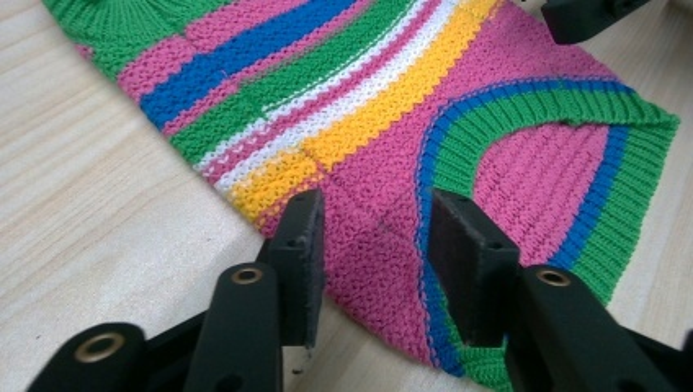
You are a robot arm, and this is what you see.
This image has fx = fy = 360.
For the surface at <265, 227> versus the sweater at <393, 123>, closer to the camera is the surface at <265, 227>.
For the surface at <4, 236> versus the surface at <164, 351>, closer to the camera is the surface at <164, 351>.
For the surface at <492, 211> versus the surface at <409, 368>, closer to the camera is the surface at <409, 368>.
For the surface at <249, 30> versus the surface at <278, 157>, closer to the camera is the surface at <278, 157>.
In the real scene, the surface at <492, 211> and the sweater at <393, 123> are separated by 5.0 centimetres, point to point.
The actual distance between the surface at <249, 30> and the surface at <278, 157> is close to 6.1 centimetres.
